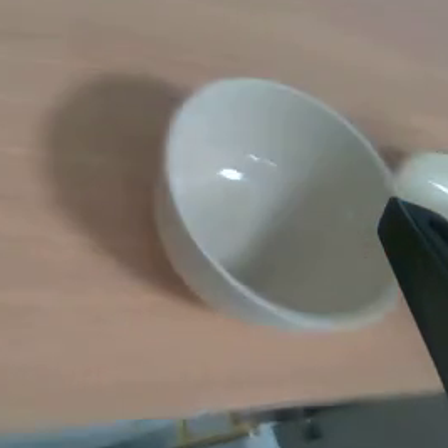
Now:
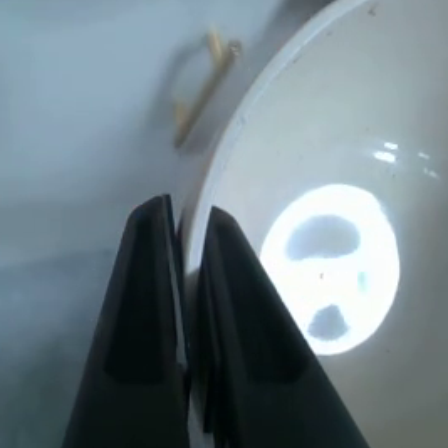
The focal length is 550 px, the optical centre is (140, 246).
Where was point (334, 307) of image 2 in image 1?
out of view
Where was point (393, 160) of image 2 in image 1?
out of view
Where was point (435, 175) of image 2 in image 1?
out of view
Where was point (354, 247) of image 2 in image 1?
out of view
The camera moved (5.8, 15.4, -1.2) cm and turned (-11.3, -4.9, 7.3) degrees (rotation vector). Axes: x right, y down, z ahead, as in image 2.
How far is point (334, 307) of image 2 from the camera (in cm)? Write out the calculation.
Match in image 1: out of view, so can't triangulate
Estimated depth ≈ 16.1 cm
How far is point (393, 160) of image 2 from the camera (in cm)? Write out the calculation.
Match in image 1: out of view, so can't triangulate
Estimated depth ≈ 15.3 cm
